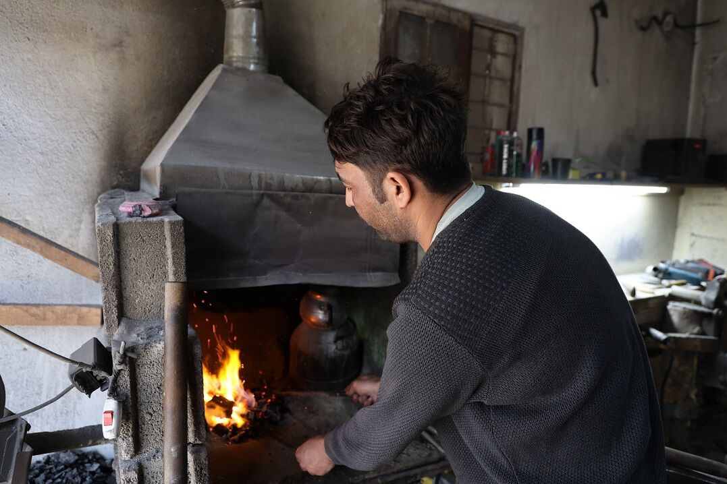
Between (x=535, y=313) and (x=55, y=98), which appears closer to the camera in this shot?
(x=535, y=313)

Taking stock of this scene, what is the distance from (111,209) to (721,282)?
4.35m

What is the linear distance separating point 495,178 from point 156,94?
87.6 inches

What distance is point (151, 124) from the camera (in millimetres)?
2531

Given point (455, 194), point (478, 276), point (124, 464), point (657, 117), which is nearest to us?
point (478, 276)

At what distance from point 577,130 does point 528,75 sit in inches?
30.8

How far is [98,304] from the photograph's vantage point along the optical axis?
250 cm

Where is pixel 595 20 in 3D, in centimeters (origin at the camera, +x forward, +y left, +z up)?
(417, -201, 192)

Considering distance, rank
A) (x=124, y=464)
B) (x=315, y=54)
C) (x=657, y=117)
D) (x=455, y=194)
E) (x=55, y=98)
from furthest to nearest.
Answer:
(x=657, y=117) → (x=315, y=54) → (x=55, y=98) → (x=124, y=464) → (x=455, y=194)

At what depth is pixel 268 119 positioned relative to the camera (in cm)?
219

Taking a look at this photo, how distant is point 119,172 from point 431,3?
225 centimetres

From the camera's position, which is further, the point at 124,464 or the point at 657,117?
the point at 657,117

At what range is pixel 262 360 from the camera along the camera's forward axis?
117 inches

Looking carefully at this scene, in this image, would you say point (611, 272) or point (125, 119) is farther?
point (125, 119)

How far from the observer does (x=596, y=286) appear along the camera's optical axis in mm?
1158

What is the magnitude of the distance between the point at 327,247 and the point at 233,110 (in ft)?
2.42

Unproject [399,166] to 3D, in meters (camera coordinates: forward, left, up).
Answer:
(1.26, -0.09, 0.20)

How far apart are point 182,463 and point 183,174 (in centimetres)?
99

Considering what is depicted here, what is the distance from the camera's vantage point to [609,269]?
4.06ft

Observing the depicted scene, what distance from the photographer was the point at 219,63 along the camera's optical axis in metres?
2.68

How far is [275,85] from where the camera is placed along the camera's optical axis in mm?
2406

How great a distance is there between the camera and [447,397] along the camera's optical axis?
1.10m

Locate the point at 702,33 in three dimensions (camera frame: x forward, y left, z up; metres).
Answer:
(4.93, -3.47, 2.14)
